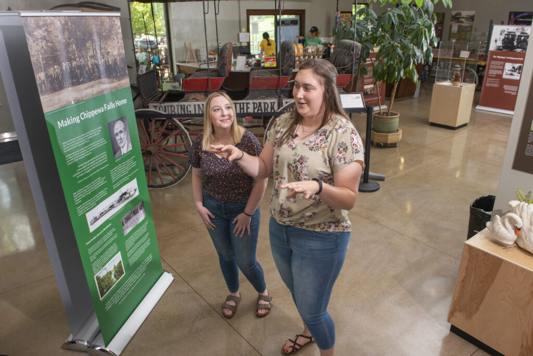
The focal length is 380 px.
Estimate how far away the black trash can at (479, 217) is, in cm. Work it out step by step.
Edges: (494, 195), (467, 239)
Physical size ≈ 40.5 cm
Size in the image = √((494 - 467)² + (239 - 195)²) = 52 px
Distance from the camera = focal length × physical size / size in the image = 380 × 40.5 / 52 = 296.0 cm
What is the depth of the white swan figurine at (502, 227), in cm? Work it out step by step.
Edges: (486, 225), (522, 225)
Physical size ≈ 21.1 cm
Size in the image = 522 - 486 = 36 px
Distance from the camera = focal length × physical size / size in the image = 380 × 21.1 / 36 = 222.7 cm
